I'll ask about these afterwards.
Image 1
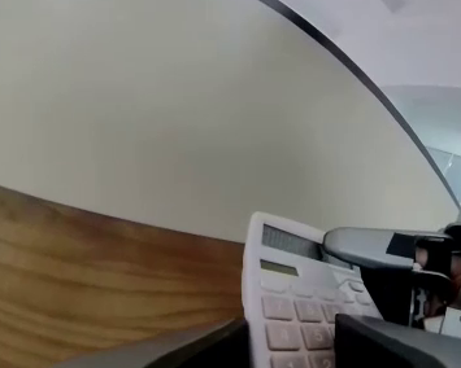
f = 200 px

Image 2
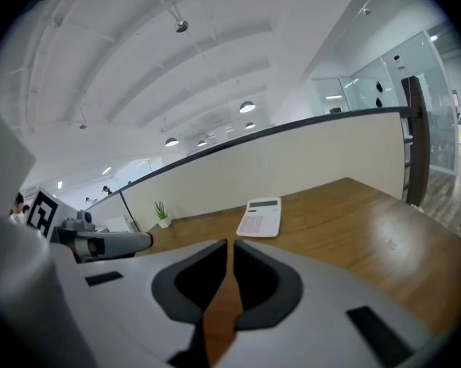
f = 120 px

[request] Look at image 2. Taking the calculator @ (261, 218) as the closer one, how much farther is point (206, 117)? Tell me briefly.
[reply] Approximately 4.059 meters.
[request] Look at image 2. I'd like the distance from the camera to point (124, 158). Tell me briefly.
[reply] Maybe 4.046 meters.
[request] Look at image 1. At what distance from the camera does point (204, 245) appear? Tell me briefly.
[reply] About 0.212 meters.
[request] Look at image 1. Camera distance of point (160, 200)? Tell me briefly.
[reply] 0.215 meters or so.
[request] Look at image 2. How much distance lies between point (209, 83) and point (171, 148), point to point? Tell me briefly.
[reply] Best guess: 3.485 meters.
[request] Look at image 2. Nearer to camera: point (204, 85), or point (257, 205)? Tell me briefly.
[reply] I'd say point (257, 205).
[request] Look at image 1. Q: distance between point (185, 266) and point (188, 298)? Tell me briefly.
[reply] Estimated: 0.038 meters.
